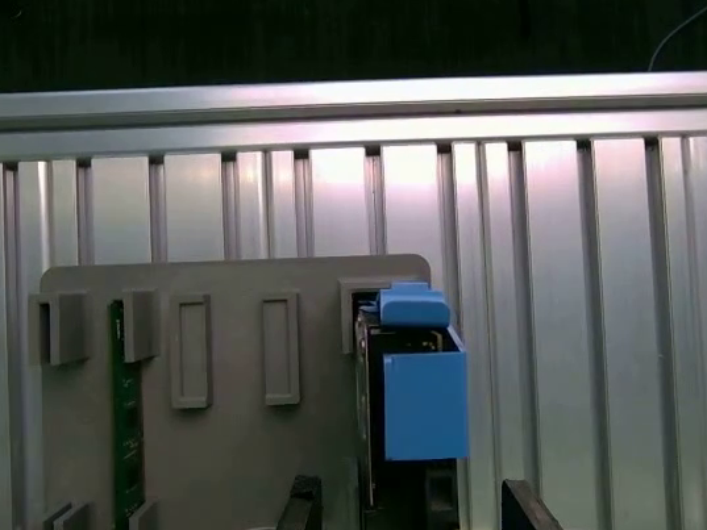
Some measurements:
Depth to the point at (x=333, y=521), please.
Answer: Around 27.2 cm
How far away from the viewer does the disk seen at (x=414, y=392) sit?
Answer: Around 12.5 cm
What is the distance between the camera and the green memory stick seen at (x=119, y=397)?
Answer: Around 25.4 cm
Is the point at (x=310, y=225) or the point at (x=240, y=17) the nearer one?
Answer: The point at (x=310, y=225)
